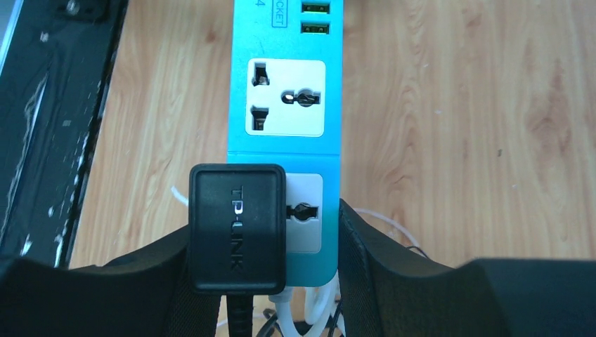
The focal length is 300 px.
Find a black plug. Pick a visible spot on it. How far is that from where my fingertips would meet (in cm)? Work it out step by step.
Where the fingertips would meet: pixel (283, 206), depth ≈ 14.9 cm
Black plug: pixel (237, 196), depth ≈ 9.1 cm
Ahead = object depth - fingertip depth = 9.1 - 14.9 = -5.8 cm
Right of the fingertips ≈ -1.2 cm
Down from the fingertips ≈ -1.1 cm
Total distance = sqrt(ahead^2 + right^2 + down^2) = sqrt((-5.8)^2 + (-1.2)^2 + (-1.1)^2) = 6.0 cm
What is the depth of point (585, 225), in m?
0.351
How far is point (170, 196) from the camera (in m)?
0.343
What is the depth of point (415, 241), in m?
0.341
